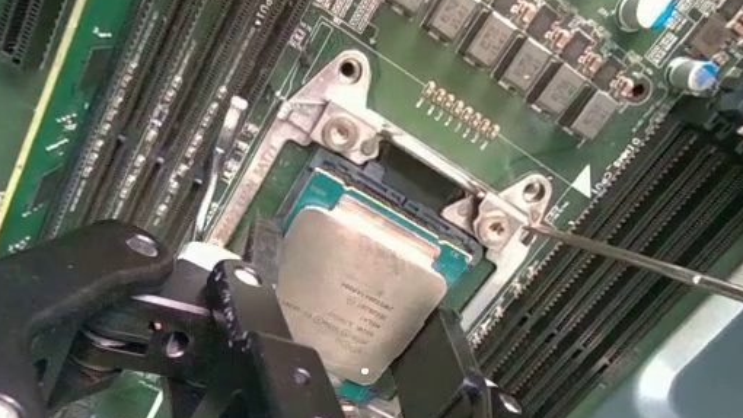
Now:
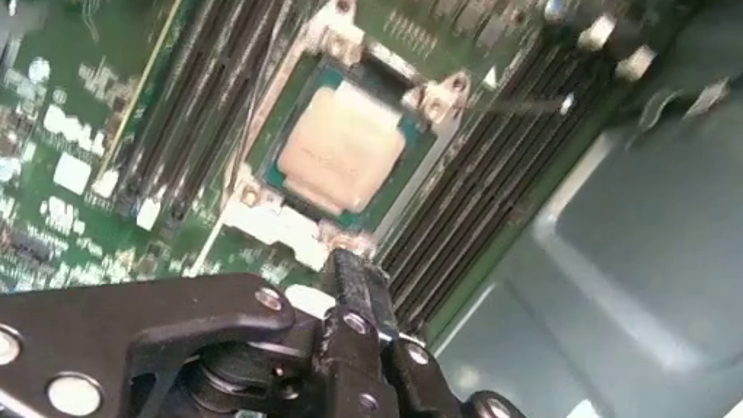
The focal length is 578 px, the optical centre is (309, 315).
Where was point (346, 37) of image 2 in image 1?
[355, 118]
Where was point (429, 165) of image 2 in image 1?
[480, 306]
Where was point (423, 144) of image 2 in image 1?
[472, 279]
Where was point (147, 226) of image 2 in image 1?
hidden
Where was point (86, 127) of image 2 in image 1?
out of view
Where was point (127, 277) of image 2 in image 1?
out of view
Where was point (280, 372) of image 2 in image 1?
moved
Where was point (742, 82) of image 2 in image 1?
out of view
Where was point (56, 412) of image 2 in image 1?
on the gripper
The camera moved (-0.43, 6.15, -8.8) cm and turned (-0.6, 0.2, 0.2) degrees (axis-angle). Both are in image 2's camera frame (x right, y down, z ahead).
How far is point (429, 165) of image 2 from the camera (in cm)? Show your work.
Same point in image 1: (480, 306)
Lens distortion: small
With the camera's turn undone = (480, 306) rotated by (0.6, -0.2, -0.2) degrees = (478, 299)
Shift in y = 299 − 165 = 134 px
Pixels from centre = 299 − 315 = -16 px
Depth = (focal length × move down − pixels from centre × move ahead) ÷ shift = (578 × 6.15 − (-16) × (-8.8)) ÷ 134 = (3554.7 − 140.8) ÷ 134 = 3413.9 ÷ 134 = 25.5 cm
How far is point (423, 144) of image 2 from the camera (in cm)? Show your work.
Same point in image 1: (472, 279)
Lens distortion: small
With the camera's turn undone = (472, 279) rotated by (0.6, -0.2, -0.2) degrees = (470, 272)
Shift in y = 272 − 144 = 128 px
Pixels from centre = 272 − 315 = -43 px
Depth = (focal length × move down − pixels from centre × move ahead) ÷ shift = (578 × 6.15 − (-43) × (-8.8)) ÷ 128 = (3554.7 − 378.4) ÷ 128 = 3176.3 ÷ 128 = 24.8 cm
